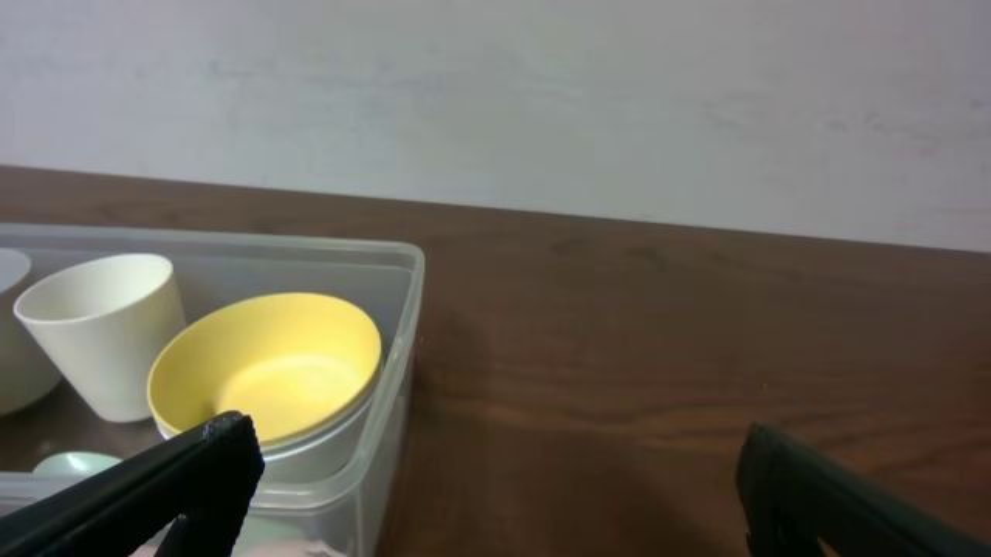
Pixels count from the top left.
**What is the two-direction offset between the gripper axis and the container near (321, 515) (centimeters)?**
left 6.4cm / down 8.8cm

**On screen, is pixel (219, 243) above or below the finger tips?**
above

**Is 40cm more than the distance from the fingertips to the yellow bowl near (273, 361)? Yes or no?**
yes

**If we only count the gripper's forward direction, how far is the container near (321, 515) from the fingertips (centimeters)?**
about 6.1cm

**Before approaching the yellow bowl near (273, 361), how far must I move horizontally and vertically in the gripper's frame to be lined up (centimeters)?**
left 14.3cm / down 11.5cm

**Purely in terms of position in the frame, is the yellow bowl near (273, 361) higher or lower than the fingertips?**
higher

